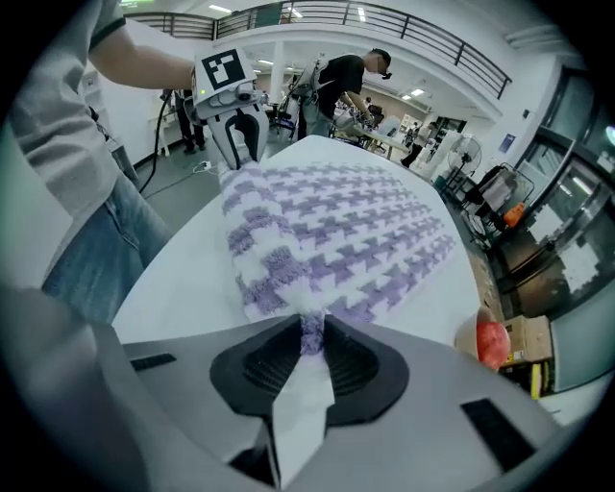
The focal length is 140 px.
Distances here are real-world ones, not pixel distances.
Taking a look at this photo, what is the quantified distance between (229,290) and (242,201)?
10.5 centimetres

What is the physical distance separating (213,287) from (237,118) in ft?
0.827

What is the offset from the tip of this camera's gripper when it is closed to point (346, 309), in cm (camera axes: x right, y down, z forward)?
(5.6, 2.7, 6.4)

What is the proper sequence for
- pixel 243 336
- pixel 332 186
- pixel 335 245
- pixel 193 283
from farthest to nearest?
1. pixel 332 186
2. pixel 335 245
3. pixel 193 283
4. pixel 243 336

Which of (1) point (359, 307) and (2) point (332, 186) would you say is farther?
(2) point (332, 186)

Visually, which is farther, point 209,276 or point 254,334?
point 209,276

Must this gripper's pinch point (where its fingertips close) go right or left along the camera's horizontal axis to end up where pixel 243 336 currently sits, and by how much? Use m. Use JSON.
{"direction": "left", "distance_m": 0.030}

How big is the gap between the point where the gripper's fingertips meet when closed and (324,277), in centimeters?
9.0

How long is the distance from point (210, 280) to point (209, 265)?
0.070 ft

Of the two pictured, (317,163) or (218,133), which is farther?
(317,163)

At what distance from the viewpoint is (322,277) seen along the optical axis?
0.190m

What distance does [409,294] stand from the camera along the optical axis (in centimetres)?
20.3

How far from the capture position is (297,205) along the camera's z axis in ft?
0.855

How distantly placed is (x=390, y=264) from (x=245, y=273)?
0.222 metres

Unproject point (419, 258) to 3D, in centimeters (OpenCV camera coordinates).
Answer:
(22.9, 2.4, 25.4)

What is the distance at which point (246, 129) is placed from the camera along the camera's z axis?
0.197 metres

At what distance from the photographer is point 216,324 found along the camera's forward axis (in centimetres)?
13.5

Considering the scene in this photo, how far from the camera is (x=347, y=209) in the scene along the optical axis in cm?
28.5

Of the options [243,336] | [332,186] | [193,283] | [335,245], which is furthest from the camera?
[332,186]

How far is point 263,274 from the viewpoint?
12.7 cm

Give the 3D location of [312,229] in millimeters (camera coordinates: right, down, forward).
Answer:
(9, -27, 234)

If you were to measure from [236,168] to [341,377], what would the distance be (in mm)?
259

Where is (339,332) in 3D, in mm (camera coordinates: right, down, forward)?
(20, 53, 79)

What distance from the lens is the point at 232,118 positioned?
0.533ft

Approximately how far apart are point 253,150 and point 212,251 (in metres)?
0.164

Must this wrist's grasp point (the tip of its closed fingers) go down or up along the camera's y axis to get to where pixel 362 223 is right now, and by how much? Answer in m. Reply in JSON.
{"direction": "up", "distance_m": 0.097}

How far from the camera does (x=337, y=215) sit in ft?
0.872
